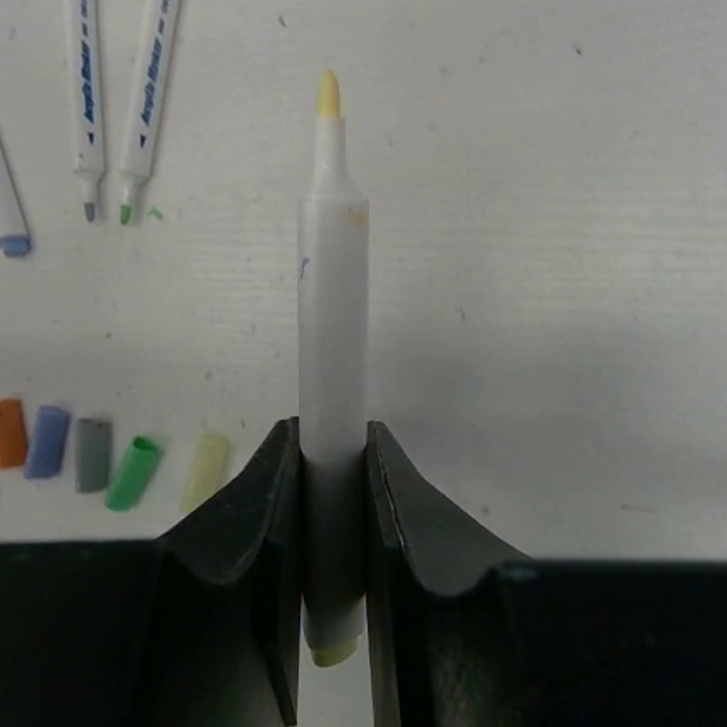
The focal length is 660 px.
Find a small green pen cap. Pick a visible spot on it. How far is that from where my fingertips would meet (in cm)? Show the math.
Where the fingertips would meet: at (332, 414), depth ≈ 14.9 cm
Small green pen cap: at (141, 459), depth ≈ 26.3 cm
Forward = object depth - fingertip depth = 26.3 - 14.9 = 11.4 cm
Right of the fingertips ≈ -7.7 cm
Down from the fingertips ≈ 3.2 cm
Distance = √(forward² + right² + down²) = √(11.4² + (-7.7)² + 3.2²) = 14.1 cm
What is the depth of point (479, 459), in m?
0.22
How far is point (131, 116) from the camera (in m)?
0.26
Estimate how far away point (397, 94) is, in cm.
23.2
